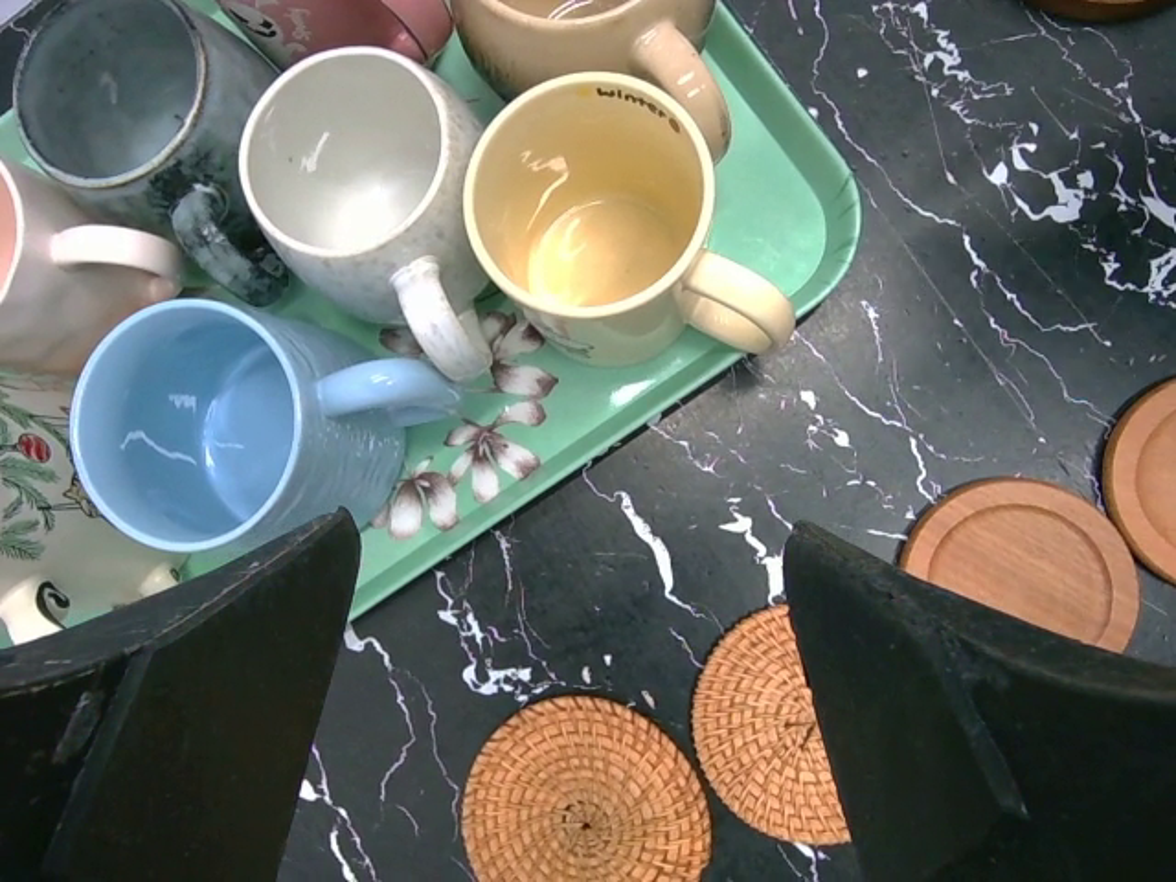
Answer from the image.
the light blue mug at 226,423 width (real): 8.6 cm.
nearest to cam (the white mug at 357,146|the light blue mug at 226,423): The white mug.
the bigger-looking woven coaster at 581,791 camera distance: 30.8 cm.
